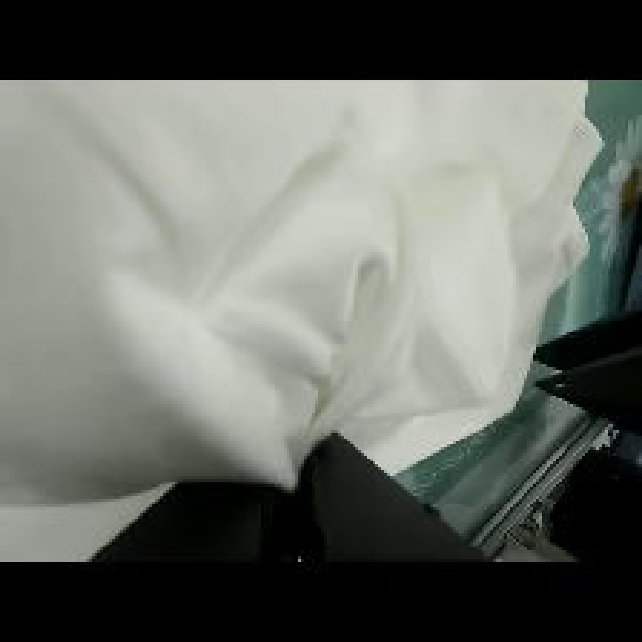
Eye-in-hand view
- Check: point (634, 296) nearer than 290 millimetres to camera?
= No
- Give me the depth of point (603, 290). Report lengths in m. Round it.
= 0.55
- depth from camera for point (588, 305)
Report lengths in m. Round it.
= 0.54
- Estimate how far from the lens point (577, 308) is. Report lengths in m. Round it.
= 0.52
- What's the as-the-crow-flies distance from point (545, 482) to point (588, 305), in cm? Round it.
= 14
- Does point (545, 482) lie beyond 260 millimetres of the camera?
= Yes
